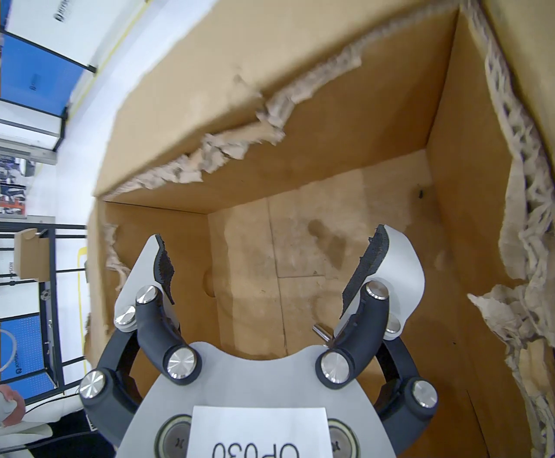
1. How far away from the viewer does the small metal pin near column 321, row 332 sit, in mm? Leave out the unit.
233
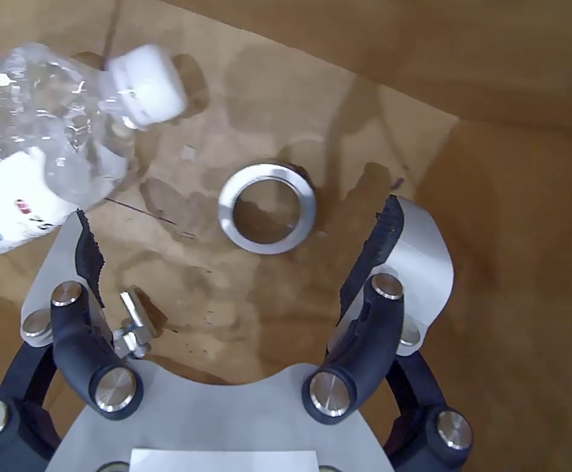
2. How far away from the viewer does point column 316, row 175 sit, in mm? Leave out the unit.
537
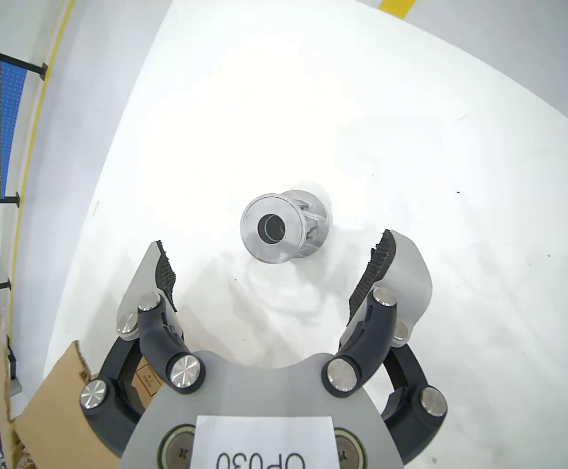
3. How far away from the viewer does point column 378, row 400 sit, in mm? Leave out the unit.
151
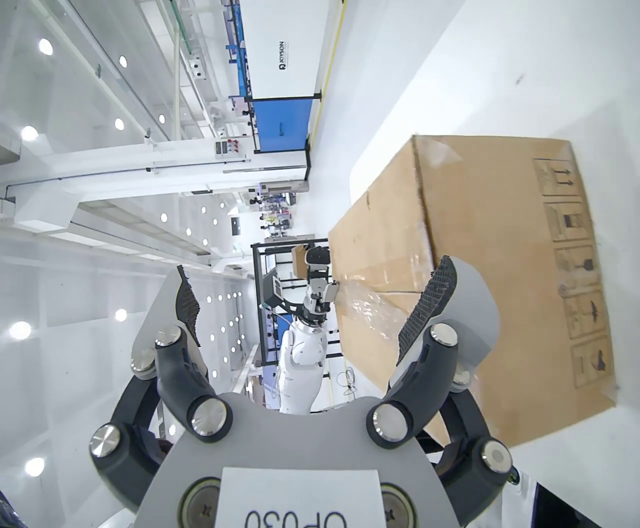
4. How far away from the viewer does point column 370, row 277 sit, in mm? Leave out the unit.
292
